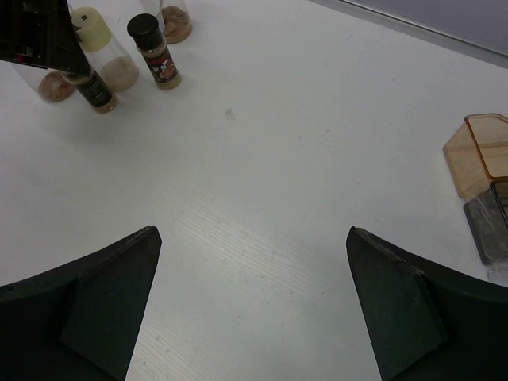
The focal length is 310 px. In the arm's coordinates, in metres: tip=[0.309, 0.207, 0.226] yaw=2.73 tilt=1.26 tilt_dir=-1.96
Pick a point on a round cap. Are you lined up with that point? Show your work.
Round cap: at (92, 31)
Spot straight below the gripper: (270, 286)
Offset right in the picture ≈ -0.216 m
Offset up in the picture ≈ 0.304 m
Picture right, in the arm's axes = (cos(yaw), sin(yaw)) = (cos(2.73), sin(2.73)) = (-0.916, 0.400)
Picture up, in the arm's axes = (-sin(yaw), cos(yaw)) = (-0.400, -0.916)
Move = offset right * picture right + offset up * picture up = -0.216 * (-0.916, 0.400) + 0.304 * (-0.400, -0.916) = (0.076, -0.365) m
Goal = tip + move = (0.309, 0.207) + (0.076, -0.365) = (0.385, -0.158) m
Length of the move = sqrt(0.076^2 + (-0.365)^2) = 0.373 m
Lined up (within 0.02 m)? 0.373 >= 0.02, so no
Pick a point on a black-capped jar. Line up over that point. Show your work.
Black-capped jar: at (144, 29)
Spot straight below the gripper: (270, 286)
Offset right in the picture ≈ -0.144 m
Offset up in the picture ≈ 0.295 m
Picture right, in the arm's axes = (cos(yaw), sin(yaw)) = (cos(2.73), sin(2.73)) = (-0.916, 0.400)
Picture up, in the arm's axes = (-sin(yaw), cos(yaw)) = (-0.400, -0.916)
Move = offset right * picture right + offset up * picture up = -0.144 * (-0.916, 0.400) + 0.295 * (-0.400, -0.916) = (0.014, -0.328) m
Goal = tip + move = (0.309, 0.207) + (0.014, -0.328) = (0.323, -0.121) m
Length of the move = sqrt(0.014^2 + (-0.328)^2) = 0.328 m
Lined up already (within 0.02 m)? 0.328 >= 0.02, so no
